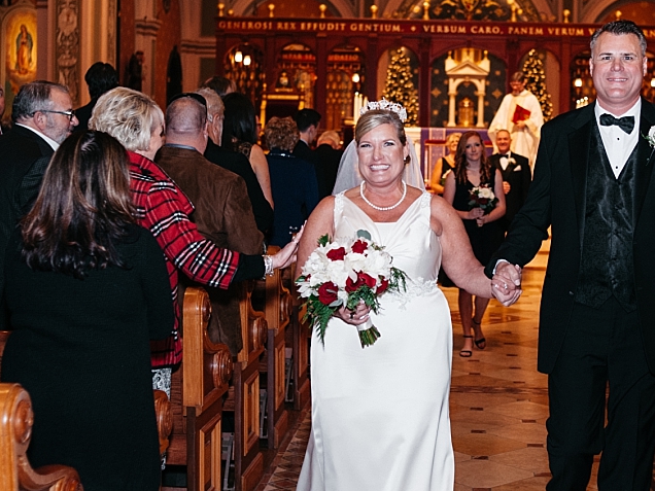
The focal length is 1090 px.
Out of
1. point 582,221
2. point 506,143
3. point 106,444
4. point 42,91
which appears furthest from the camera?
point 506,143

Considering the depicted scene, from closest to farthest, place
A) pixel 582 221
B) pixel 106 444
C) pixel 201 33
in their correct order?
pixel 106 444 < pixel 582 221 < pixel 201 33

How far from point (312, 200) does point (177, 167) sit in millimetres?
2652

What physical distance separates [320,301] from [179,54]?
17.9 metres

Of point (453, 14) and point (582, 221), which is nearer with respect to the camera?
point (582, 221)

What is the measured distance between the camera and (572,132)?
412cm

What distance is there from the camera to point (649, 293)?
3.89 meters

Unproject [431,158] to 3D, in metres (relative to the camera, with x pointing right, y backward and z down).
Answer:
(1.55, -16.24, -1.31)

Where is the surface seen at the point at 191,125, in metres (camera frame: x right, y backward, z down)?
(-0.67, -5.44, -0.59)

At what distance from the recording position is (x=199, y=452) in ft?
16.1

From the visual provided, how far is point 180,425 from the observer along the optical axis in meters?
5.01

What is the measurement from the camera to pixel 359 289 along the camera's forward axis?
3.89 m

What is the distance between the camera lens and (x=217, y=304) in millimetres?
5794

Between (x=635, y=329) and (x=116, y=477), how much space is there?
1889 mm

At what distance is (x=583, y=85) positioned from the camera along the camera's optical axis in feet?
64.8

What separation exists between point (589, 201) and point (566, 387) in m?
0.71

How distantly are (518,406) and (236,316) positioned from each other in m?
2.64

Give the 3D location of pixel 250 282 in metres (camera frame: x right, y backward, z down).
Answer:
(-0.44, -6.32, 0.21)

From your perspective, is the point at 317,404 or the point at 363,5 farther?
the point at 363,5

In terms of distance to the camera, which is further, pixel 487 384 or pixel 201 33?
pixel 201 33

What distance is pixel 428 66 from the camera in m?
20.2

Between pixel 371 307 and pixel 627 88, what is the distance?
1245 millimetres

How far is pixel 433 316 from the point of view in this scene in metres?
4.20
